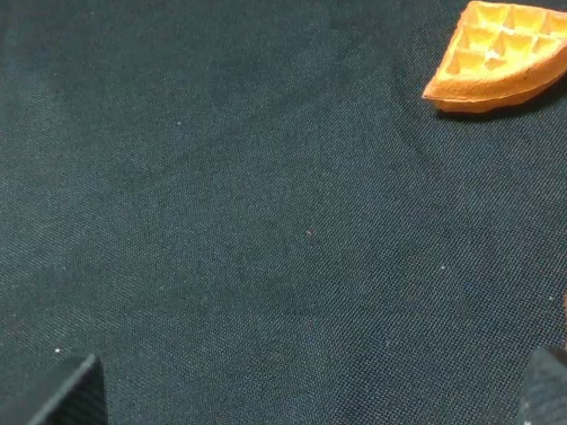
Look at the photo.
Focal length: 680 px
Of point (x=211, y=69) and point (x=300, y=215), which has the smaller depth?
Point (x=300, y=215)

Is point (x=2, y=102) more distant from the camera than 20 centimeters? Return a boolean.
True

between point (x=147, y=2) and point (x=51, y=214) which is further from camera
Point (x=147, y=2)

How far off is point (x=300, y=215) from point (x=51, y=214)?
~17 centimeters

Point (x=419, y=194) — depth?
~43 centimeters

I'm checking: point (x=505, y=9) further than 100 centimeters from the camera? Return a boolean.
False

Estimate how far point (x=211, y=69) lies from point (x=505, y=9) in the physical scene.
~21 centimeters

